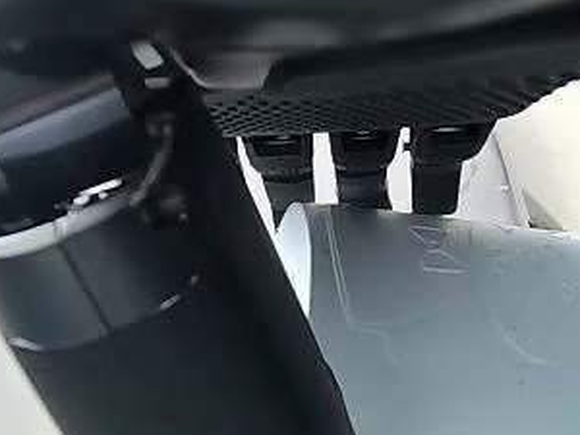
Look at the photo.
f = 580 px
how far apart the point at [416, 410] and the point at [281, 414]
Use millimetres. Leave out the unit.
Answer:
73
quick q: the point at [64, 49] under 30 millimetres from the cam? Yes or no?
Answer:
No.
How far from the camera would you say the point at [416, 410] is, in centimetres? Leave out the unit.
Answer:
13.1
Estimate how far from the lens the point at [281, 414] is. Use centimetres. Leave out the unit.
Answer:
6.8
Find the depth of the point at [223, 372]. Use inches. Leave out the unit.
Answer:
2.5
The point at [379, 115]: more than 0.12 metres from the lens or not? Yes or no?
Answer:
No.
